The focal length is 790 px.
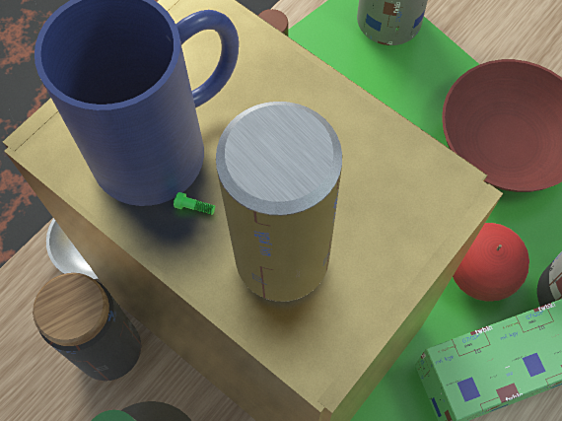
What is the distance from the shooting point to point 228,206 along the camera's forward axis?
1.122 ft

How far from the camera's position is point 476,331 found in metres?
0.685

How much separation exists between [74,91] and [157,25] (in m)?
0.064

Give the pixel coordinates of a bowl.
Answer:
(517, 124)

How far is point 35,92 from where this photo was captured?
71.54 inches

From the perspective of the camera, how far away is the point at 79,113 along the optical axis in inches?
14.48

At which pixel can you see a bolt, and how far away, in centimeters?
(192, 204), 45.5 centimeters

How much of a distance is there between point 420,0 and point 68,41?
0.503 metres

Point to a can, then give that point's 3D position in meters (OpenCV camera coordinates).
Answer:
[280, 196], at (0.000, -0.006, 0.318)

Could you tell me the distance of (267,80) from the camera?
495 mm

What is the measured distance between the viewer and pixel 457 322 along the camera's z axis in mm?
759

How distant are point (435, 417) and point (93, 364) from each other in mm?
312

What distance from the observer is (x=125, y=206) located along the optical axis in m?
0.463

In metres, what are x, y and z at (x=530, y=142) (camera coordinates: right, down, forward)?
(0.267, -0.073, 0.829)

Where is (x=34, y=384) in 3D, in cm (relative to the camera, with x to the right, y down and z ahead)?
(-22.9, 16.1, 74.3)

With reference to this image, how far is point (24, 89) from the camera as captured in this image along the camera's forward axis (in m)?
1.820
